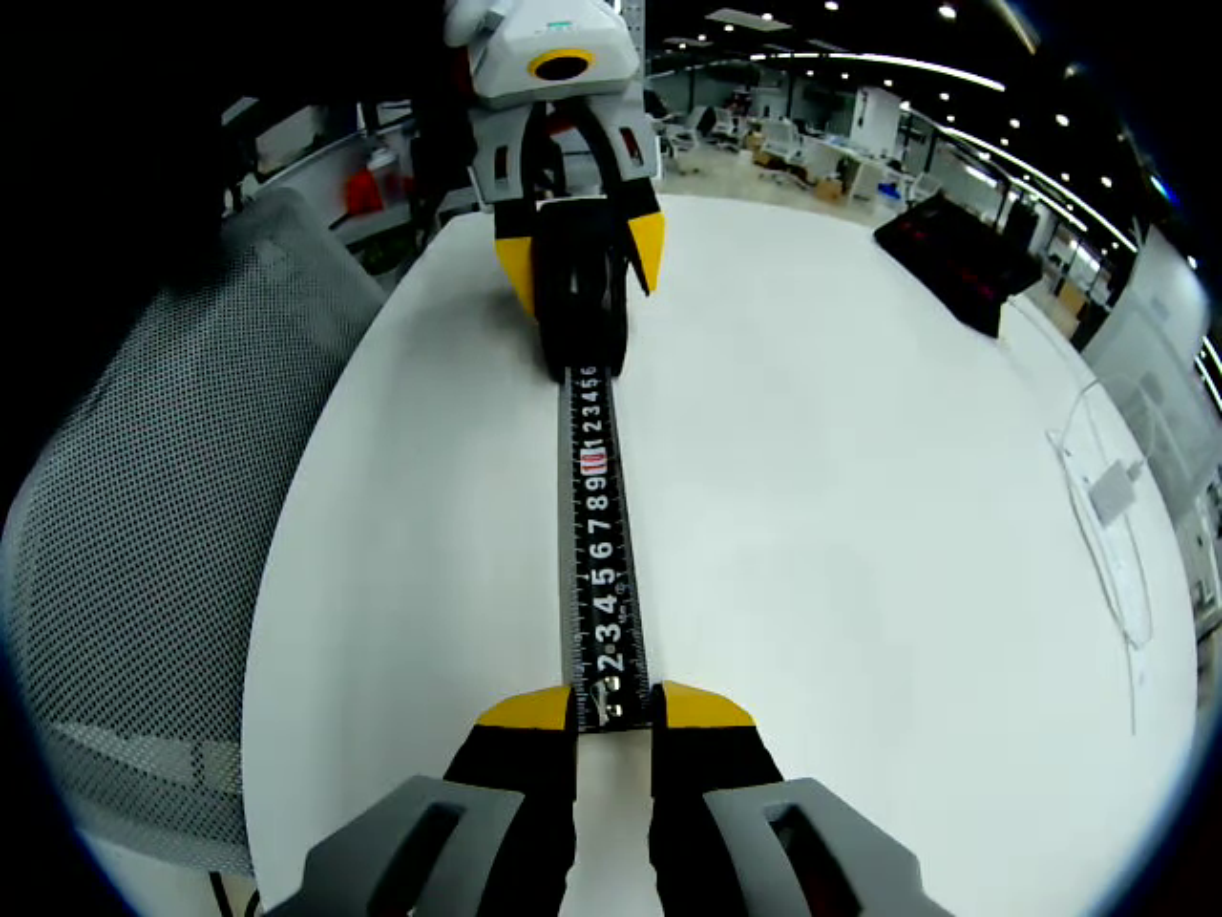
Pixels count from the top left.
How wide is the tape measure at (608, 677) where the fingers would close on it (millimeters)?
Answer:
roughly 26 mm
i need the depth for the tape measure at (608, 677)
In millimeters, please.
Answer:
roughly 116 mm
